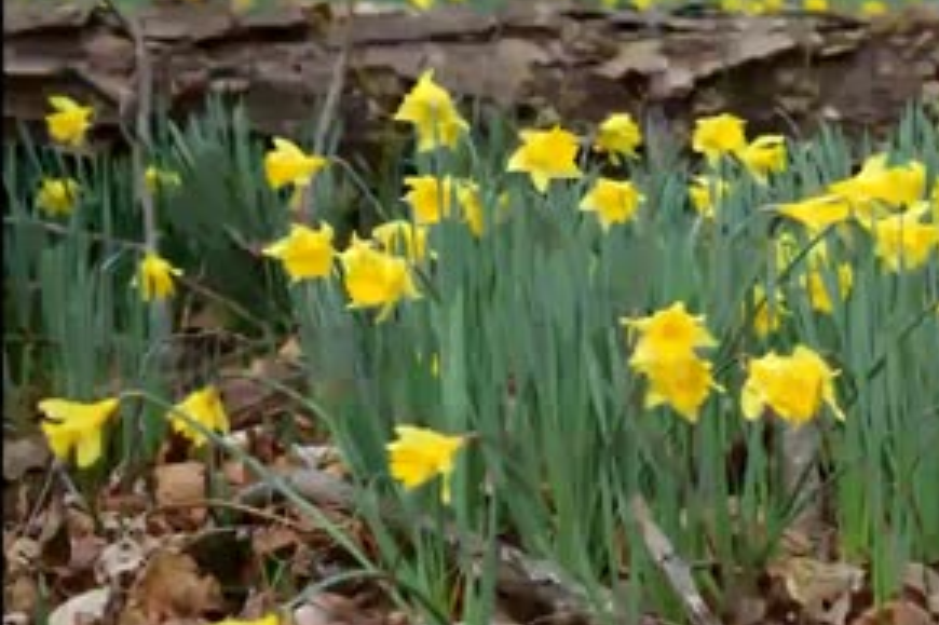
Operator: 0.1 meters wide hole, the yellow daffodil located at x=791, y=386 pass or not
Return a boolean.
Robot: true
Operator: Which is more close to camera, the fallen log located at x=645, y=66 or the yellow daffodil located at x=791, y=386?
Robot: yellow daffodil
